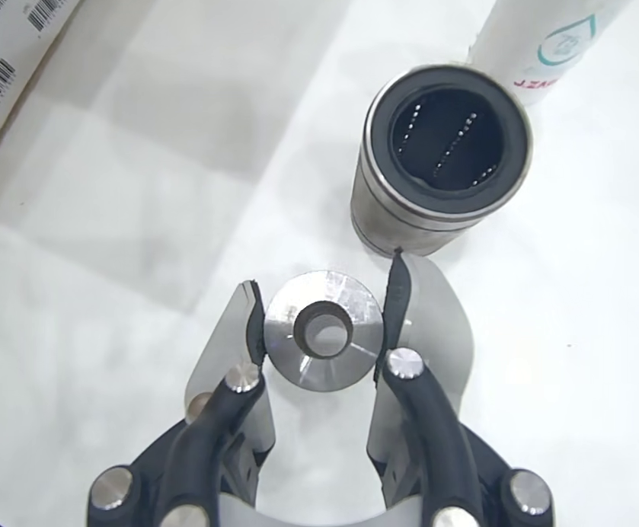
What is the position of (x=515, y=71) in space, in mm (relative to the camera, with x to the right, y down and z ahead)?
(75, -75, 139)

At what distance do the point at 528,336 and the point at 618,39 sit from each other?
17.1 cm

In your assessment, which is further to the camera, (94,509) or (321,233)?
(321,233)

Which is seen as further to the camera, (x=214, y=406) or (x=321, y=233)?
(x=321, y=233)

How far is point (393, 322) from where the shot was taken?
0.11 m

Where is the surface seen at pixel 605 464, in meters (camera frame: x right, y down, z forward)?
(0.134, 0.094, 0.153)

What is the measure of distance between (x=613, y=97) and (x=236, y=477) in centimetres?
24.2

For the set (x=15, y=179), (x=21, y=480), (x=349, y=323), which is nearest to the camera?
(x=349, y=323)

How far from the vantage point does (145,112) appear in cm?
19.0

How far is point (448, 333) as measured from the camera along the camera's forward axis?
0.323 ft

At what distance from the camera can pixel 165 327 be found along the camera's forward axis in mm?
172

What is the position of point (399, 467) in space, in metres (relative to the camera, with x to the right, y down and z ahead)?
(0.018, 0.047, 0.080)

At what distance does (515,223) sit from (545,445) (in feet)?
0.35

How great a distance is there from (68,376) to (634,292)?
0.28m

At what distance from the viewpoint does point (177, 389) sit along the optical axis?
0.17 m

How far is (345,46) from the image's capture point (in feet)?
0.63

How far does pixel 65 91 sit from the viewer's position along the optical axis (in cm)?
19.3

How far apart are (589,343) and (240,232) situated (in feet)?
0.58

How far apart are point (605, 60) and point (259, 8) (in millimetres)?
188

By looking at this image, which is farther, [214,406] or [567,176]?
[567,176]

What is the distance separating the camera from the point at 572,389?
15.9 centimetres

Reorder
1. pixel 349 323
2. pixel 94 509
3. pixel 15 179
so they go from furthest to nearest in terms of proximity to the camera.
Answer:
1. pixel 15 179
2. pixel 349 323
3. pixel 94 509

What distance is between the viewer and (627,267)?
0.17 m
